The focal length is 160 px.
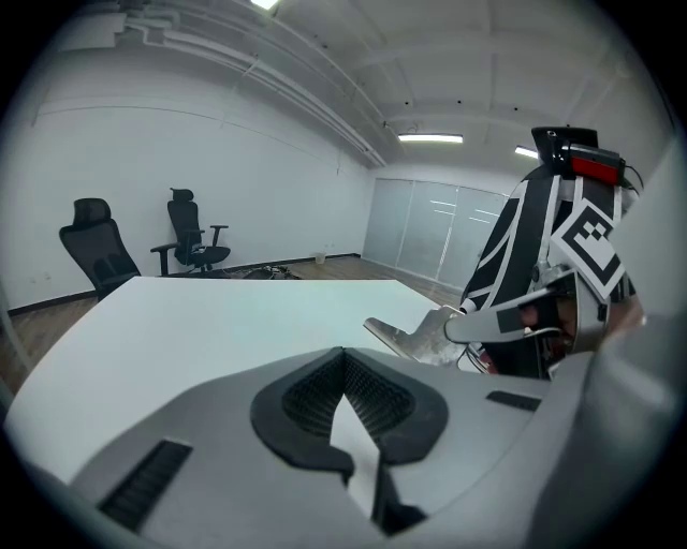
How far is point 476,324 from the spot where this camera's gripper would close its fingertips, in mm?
109

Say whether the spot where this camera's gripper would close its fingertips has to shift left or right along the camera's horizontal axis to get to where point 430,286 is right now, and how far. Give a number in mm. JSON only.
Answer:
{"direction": "right", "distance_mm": 1951}

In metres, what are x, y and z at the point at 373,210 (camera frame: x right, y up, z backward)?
(0.867, 1.667, -4.238)

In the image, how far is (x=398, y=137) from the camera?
2.422 metres

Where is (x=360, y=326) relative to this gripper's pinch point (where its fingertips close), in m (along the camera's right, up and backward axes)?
(0.031, -0.063, -0.217)

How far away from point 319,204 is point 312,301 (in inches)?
119.81

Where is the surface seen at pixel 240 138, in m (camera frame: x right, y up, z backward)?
(-1.320, 1.747, -1.561)

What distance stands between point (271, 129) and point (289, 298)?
2731 millimetres

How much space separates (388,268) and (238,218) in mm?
3438

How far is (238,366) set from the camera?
178mm

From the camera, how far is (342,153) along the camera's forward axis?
3.059 metres

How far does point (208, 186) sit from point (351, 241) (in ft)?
11.136

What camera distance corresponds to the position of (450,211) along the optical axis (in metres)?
3.122

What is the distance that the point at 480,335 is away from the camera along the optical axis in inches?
4.28

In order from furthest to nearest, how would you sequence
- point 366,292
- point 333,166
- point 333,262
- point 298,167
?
point 333,262
point 333,166
point 298,167
point 366,292

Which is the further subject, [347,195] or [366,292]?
[347,195]

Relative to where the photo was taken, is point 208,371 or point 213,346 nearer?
point 208,371

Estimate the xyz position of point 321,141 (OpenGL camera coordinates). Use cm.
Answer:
(-37.4, 245.5, -254.5)

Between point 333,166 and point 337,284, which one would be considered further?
point 333,166

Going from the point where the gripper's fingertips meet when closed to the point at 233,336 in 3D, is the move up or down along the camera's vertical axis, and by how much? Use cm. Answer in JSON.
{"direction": "down", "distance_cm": 5.2}

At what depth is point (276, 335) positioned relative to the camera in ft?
0.831

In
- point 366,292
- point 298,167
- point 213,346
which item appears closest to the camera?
point 213,346

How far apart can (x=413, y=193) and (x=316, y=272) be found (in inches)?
118.79

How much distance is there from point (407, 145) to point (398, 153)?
1.039ft

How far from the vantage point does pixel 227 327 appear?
9.27 inches

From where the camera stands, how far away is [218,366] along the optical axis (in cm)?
16.6

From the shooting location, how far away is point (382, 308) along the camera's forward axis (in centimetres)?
41.9
